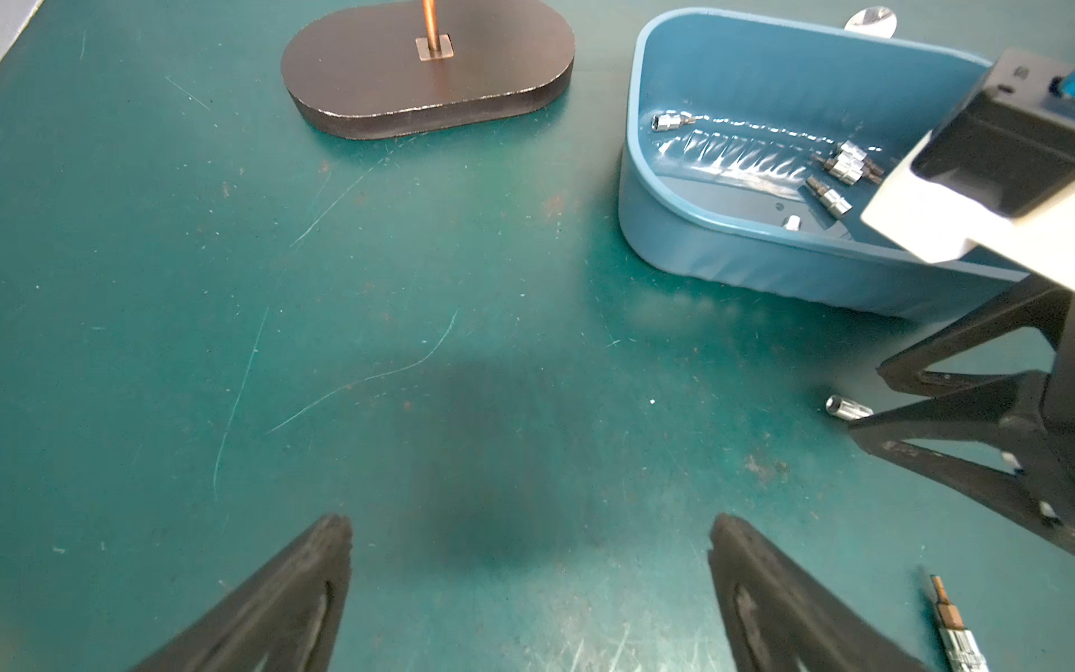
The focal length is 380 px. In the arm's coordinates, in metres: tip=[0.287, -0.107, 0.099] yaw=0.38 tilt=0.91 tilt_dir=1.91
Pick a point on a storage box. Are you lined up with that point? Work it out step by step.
Storage box: at (756, 262)
Where the gripper would land if lowered vertically: (522, 530)
Offset right in the image ≈ 0.118 m
Offset up in the image ≈ 0.117 m
Image right, in the arm's axes = (cos(yaw), sin(yaw)) = (cos(0.38), sin(0.38)) = (0.929, 0.371)
Image up, in the arm's axes = (-sin(yaw), cos(yaw)) = (-0.371, 0.929)
Move = offset right × image right + offset up × image up = 0.118 × (0.929, 0.371) + 0.117 × (-0.371, 0.929) = (0.066, 0.152) m
Target = tip + move = (0.287, -0.107) + (0.066, 0.152) = (0.353, 0.045) m
Length of the move = √(0.066² + 0.152²) = 0.166 m
Lined up (within 0.02 m)? 0.166 ≥ 0.02, so no
